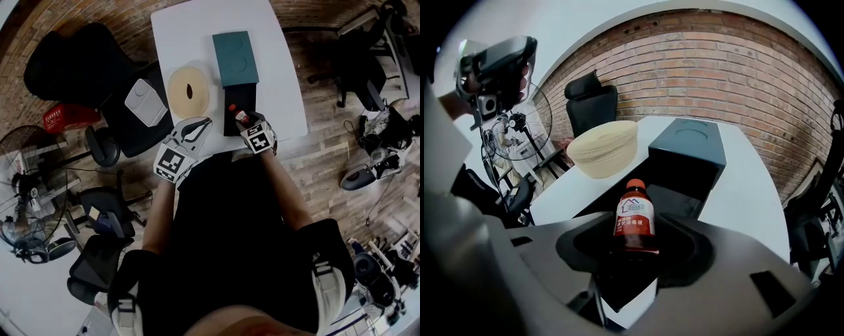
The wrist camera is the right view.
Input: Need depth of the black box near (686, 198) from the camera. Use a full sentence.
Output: From where the picture was taken, the black box near (686, 198) is about 17.3 cm away.
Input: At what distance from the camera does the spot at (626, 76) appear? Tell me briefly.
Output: The depth of the spot at (626, 76) is 57.3 cm.
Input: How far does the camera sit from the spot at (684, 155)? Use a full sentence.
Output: Seen from the camera, the spot at (684, 155) lies at a depth of 17.5 cm.
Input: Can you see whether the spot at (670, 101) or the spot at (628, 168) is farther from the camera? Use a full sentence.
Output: In this photo, of the spot at (670, 101) and the spot at (628, 168), the more distant one is the spot at (670, 101).
